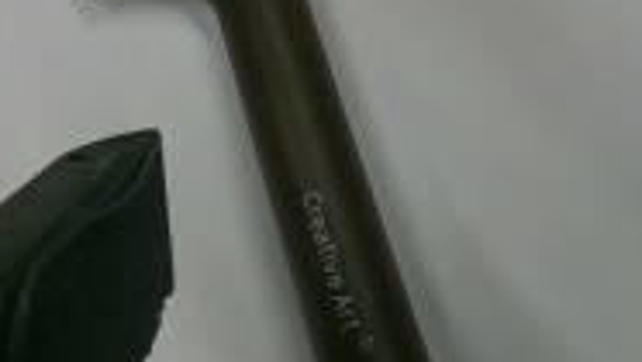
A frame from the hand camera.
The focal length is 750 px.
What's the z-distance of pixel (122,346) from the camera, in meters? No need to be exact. 0.09 metres
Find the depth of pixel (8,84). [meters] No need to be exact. 0.16 metres
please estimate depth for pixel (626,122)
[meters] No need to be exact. 0.15 metres
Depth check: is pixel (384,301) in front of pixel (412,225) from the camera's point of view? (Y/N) Y
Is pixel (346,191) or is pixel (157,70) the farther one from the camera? Pixel (157,70)
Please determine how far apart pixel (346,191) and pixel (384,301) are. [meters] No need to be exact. 0.02 metres
